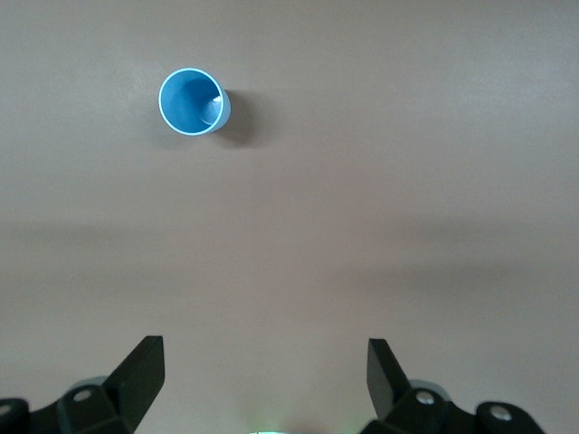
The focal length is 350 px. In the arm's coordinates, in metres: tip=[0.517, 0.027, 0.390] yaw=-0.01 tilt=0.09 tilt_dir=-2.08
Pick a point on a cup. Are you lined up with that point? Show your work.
Cup: pixel (194, 103)
Going straight down, the gripper lands at: (293, 207)
Error right in the image ≈ -0.142 m
Error up in the image ≈ 0.156 m
Image right, in the arm's axes = (cos(yaw), sin(yaw)) = (cos(-0.01), sin(-0.01)) = (1.000, -0.010)
Image up, in the arm's axes = (-sin(yaw), cos(yaw)) = (0.010, 1.000)
Move = error right * image right + error up * image up = -0.142 * (1.000, -0.010) + 0.156 * (0.010, 1.000) = (-0.140, 0.157) m
Target = tip + move = (0.517, 0.027) + (-0.140, 0.157) = (0.377, 0.184) m
Distance to move = sqrt((-0.140)^2 + 0.157^2) = 0.210 m
Lined up (within 0.02 m)? 0.210 >= 0.02, so no
